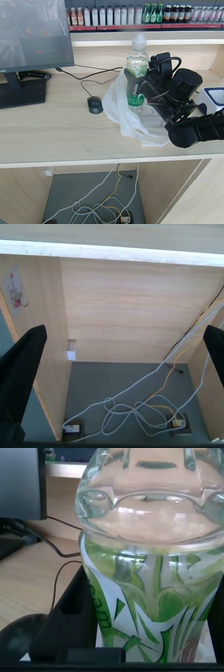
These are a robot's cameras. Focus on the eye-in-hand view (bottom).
Depth of the mouse located at x=15, y=641 from the viewer?
0.217 m
How far into the scene is the spot at pixel x=62, y=484, counting from the camera?
0.440 m
More than 0.26 m between the camera and the spot at pixel x=17, y=493?
yes
Find the distance between the spot at pixel x=81, y=623 and the camera.
0.078 m
Compare the depth of the spot at pixel x=2, y=639 and the spot at pixel x=15, y=524; which is closer to the camera?
the spot at pixel x=2, y=639
How far is the spot at pixel x=75, y=639 from me, looking through this camera?
0.072 m
What's the depth of the spot at pixel x=108, y=602 in this frame?
0.084 m
